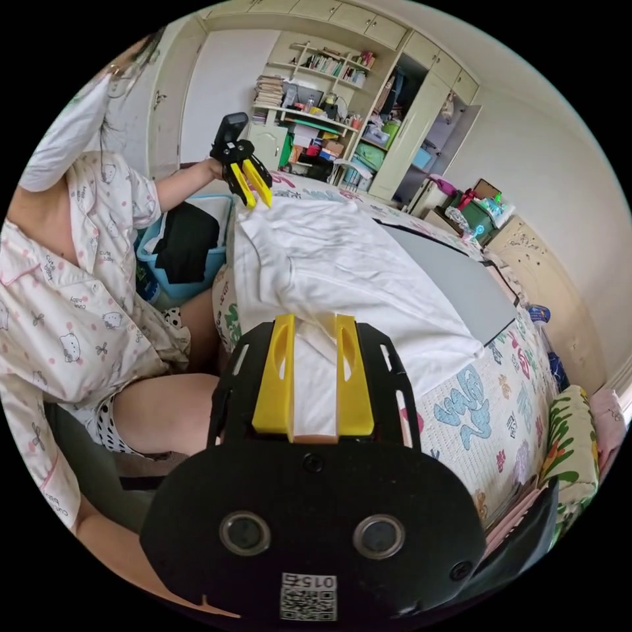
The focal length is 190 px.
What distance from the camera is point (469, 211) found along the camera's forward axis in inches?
71.76

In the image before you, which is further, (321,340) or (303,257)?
(303,257)

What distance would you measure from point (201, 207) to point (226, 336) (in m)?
0.897

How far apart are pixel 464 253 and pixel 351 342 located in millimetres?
1760

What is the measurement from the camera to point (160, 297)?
0.874 meters

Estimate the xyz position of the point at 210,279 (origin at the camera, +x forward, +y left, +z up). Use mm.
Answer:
(813, 517, 201)

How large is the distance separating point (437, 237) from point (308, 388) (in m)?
1.446

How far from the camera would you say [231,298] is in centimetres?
45.0

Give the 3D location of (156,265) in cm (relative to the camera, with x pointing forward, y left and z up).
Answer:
(69.4, 79.2, 27.2)

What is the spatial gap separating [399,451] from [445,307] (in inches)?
20.36

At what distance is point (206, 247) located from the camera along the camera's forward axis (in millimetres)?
746

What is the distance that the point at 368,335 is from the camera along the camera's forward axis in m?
0.101

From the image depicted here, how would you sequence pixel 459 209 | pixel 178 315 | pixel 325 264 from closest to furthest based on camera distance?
pixel 325 264
pixel 178 315
pixel 459 209

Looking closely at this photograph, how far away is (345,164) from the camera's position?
6.729 feet

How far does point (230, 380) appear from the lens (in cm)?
7.5

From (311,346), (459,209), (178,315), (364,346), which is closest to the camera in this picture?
(364,346)

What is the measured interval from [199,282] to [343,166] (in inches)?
115.79

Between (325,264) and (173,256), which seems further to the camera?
(173,256)

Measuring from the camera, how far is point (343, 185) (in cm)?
275.1

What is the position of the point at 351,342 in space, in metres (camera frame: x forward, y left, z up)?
(0.096, -0.018, -0.011)

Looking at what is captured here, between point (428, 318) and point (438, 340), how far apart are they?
56 millimetres

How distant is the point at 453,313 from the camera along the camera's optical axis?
0.431 metres
